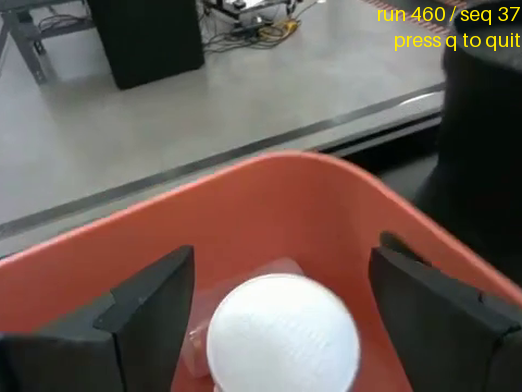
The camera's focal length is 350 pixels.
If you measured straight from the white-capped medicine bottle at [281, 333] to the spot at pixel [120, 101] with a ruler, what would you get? Straight-line distance, the white-capped medicine bottle at [281, 333] to the spot at pixel [120, 101]: 2.20m.
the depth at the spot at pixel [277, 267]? The spot at pixel [277, 267] has a depth from the camera of 0.17m.
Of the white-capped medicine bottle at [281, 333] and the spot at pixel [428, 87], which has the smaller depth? The nearer to the camera, of the white-capped medicine bottle at [281, 333] and the spot at pixel [428, 87], is the white-capped medicine bottle at [281, 333].
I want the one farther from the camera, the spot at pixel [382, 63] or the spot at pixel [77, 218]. Of the spot at pixel [382, 63] and the spot at pixel [77, 218], the one sitting further away is the spot at pixel [382, 63].
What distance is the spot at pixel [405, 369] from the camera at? In camera coordinates, the spot at pixel [405, 369] has a depth of 0.09m.
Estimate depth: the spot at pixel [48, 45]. From the lens, the spot at pixel [48, 45] is about 2.76m away.
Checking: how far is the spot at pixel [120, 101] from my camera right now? The spot at pixel [120, 101] sits 2.05m from the camera.
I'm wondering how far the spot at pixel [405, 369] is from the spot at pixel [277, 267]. The direct distance between the spot at pixel [277, 267] and the spot at pixel [405, 369] works out to 0.08m.
